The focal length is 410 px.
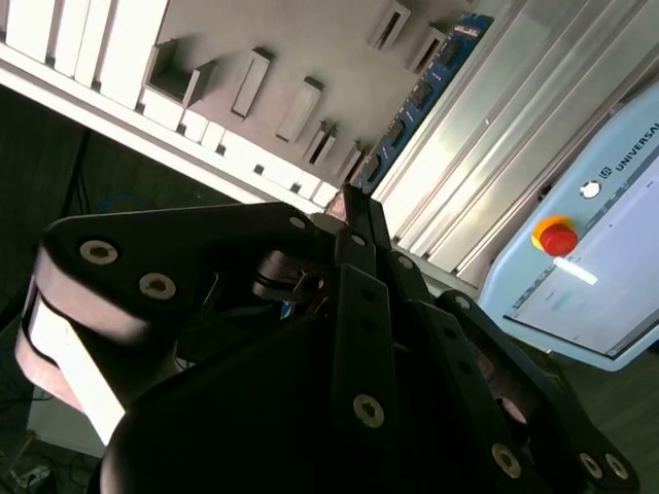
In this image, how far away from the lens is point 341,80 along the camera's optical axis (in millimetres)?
342

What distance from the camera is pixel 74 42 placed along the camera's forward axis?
0.340 metres

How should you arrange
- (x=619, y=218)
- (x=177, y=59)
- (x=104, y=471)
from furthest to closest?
1. (x=619, y=218)
2. (x=177, y=59)
3. (x=104, y=471)

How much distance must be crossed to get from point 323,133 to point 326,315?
272mm

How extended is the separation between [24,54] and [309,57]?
24.6 centimetres

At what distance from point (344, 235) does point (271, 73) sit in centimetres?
26.4

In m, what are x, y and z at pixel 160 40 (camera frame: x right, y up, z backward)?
(-0.138, 0.167, -0.332)

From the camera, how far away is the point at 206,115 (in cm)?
36.3

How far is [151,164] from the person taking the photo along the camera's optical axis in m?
1.251

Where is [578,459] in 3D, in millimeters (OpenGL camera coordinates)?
(52, -45, -83)

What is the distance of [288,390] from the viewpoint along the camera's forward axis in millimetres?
71

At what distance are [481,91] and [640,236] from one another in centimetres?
21.1

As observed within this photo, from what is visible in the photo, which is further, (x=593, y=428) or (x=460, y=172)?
(x=460, y=172)

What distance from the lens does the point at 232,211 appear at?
10.5 centimetres

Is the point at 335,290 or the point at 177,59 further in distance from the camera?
the point at 177,59

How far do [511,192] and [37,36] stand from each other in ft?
1.458

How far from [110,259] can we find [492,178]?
379 millimetres

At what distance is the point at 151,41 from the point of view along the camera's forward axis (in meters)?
0.337

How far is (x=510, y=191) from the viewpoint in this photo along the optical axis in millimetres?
397

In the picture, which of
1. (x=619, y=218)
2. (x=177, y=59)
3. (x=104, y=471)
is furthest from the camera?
(x=619, y=218)

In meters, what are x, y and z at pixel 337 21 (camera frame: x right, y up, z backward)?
(0.007, 0.175, -0.318)

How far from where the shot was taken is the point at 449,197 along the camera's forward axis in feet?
1.319

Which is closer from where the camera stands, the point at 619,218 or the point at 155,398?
the point at 155,398
